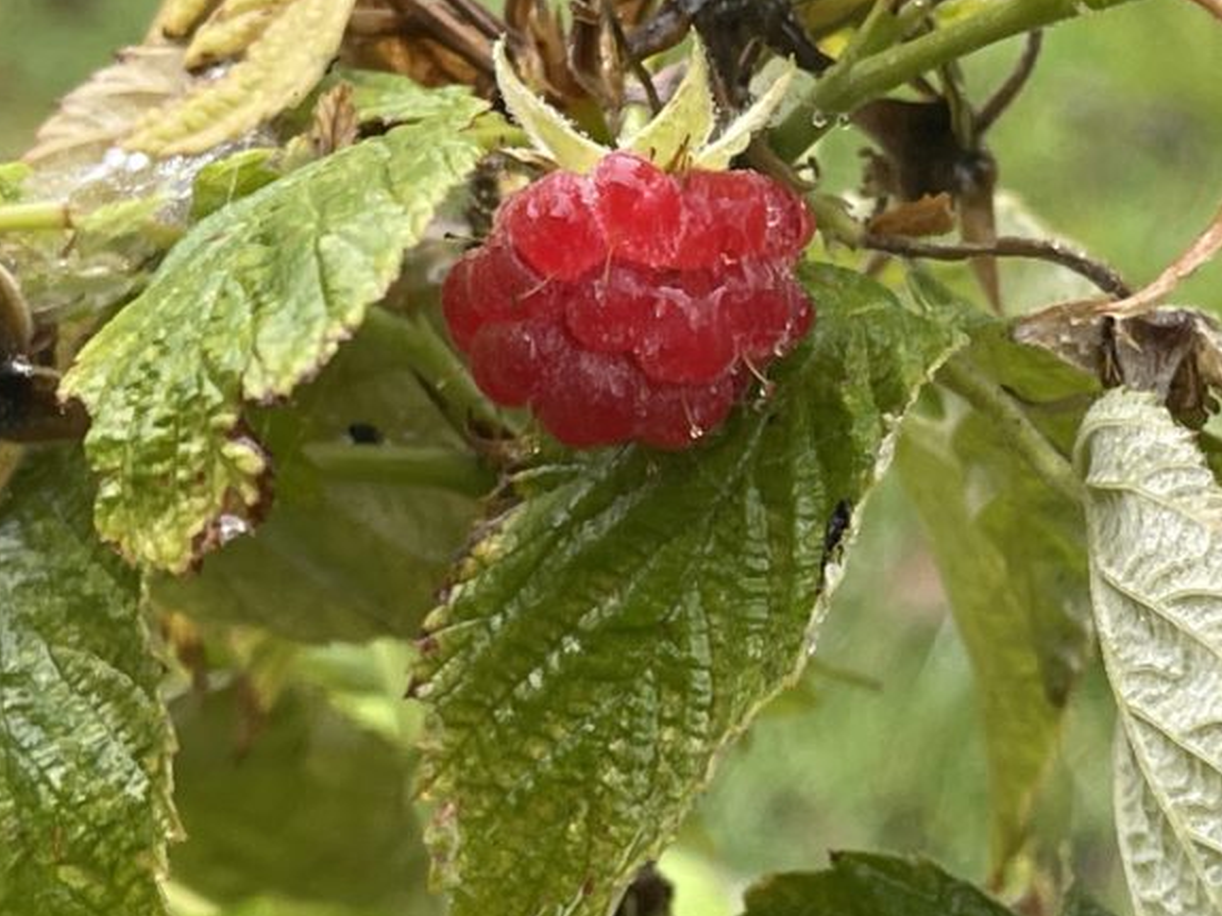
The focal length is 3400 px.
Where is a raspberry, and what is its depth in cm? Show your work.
Location: (634, 300)
Opposite edges: (460, 341), (804, 249)
Size in pixels = √((804 - 460)² + (341 - 249)²) = 356 px
True size ≈ 1.8 cm
Depth = focal length × true size / size in pixels = 3400 × 1.8 / 356 = 17.2 cm
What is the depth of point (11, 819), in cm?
17.7
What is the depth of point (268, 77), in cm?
18.4
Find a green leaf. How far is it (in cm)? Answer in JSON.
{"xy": [645, 634], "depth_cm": 17.2}
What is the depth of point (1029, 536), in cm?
19.9
